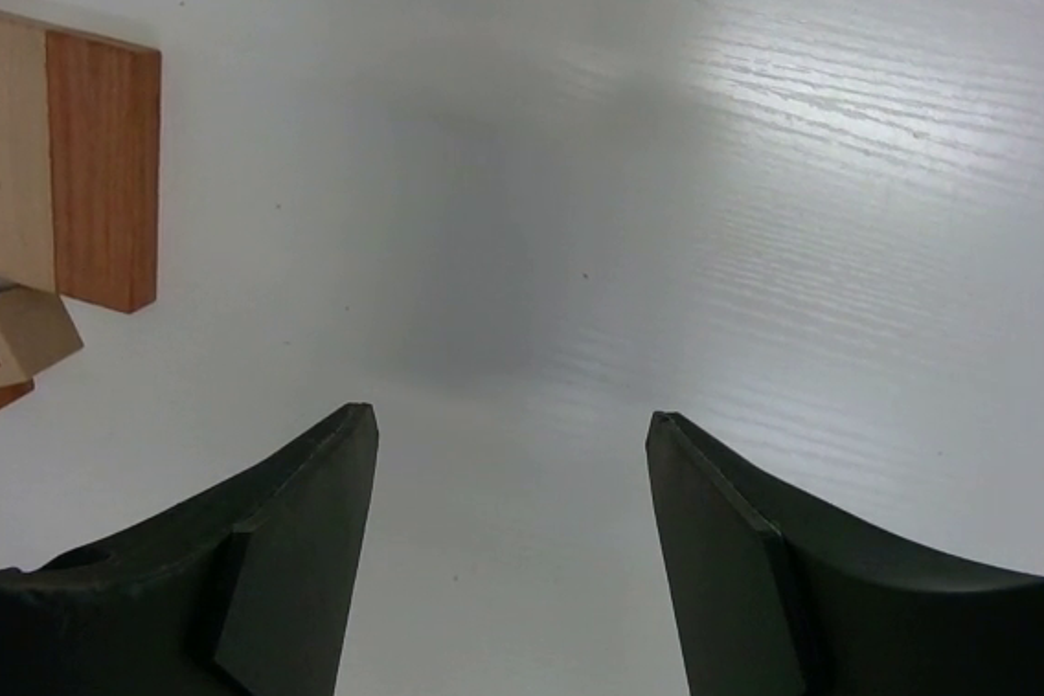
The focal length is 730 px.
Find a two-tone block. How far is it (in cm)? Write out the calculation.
Position in the image: (61, 101)
Edges: (55, 293), (61, 28)
Size in the image = sqrt((61 - 55)**2 + (293 - 28)**2) = 265 px
True size ~ 8.9 cm
Distance = focal length * true size / size in the image = 730 * 8.9 / 265 = 24.5 cm
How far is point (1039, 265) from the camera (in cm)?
20.9
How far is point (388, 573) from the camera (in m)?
0.29
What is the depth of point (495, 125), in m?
0.22
